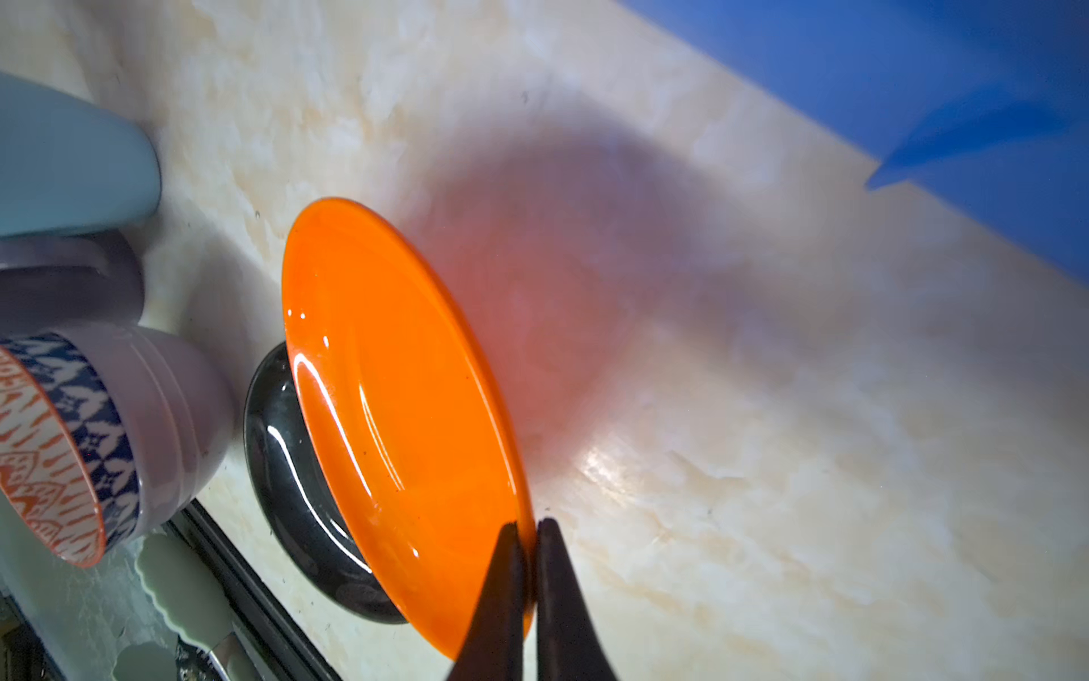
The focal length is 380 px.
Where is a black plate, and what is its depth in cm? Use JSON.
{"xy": [304, 516], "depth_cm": 20.9}
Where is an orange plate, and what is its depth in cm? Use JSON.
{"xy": [399, 393], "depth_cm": 15.4}
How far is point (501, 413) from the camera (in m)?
0.087
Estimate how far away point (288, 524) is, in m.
0.210
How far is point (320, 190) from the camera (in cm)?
19.3
